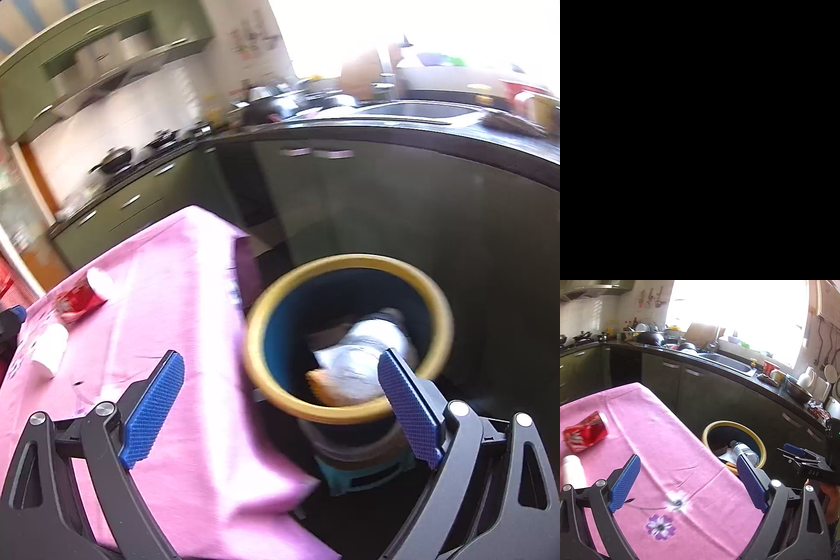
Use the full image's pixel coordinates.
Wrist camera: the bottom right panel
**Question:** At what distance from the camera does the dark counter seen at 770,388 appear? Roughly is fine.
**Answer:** Approximately 60 cm.

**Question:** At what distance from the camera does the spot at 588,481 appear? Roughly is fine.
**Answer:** Approximately 16 cm.

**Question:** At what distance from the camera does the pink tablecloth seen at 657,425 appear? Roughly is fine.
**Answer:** Approximately 32 cm.

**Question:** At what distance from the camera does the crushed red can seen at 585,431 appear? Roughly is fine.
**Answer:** Approximately 19 cm.

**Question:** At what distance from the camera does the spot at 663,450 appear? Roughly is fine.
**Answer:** Approximately 27 cm.

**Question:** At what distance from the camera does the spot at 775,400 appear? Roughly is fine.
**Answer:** Approximately 57 cm.

